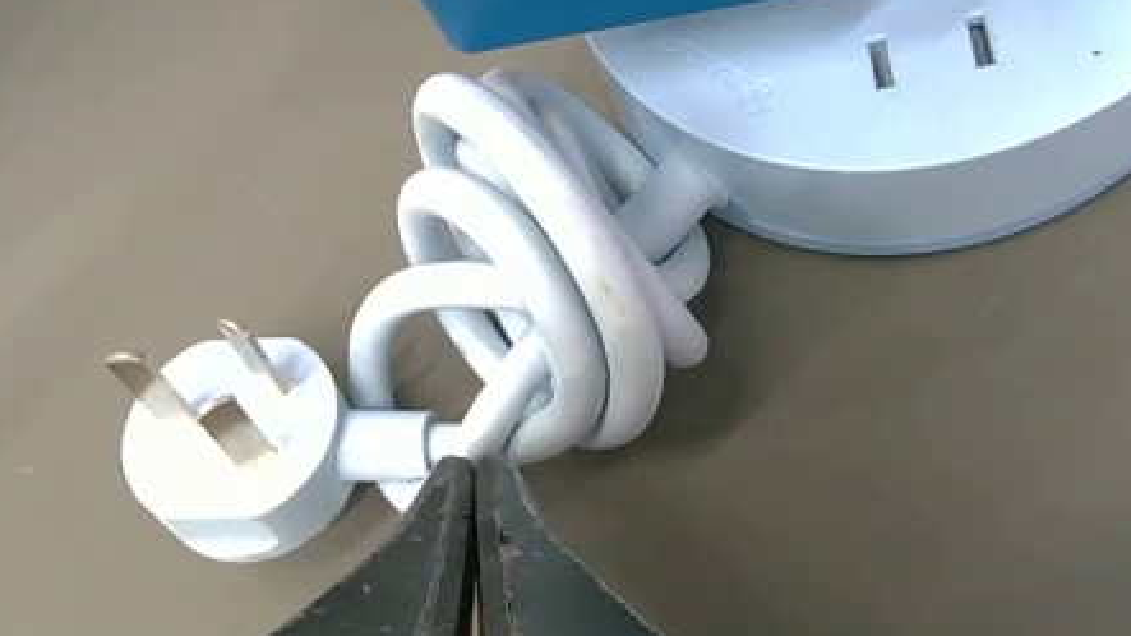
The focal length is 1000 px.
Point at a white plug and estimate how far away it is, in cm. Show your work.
Pixel: (243, 445)
Edges: (241, 329), (306, 539)
Apparent size = √((306 - 241)² + (539 - 329)²) = 220 px
Physical size ≈ 3.7 cm
Distance from the camera = focal length × physical size / apparent size = 1000 × 3.7 / 220 = 16.8 cm
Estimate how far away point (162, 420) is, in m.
0.166
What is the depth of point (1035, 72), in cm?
12.8
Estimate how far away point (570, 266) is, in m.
0.129
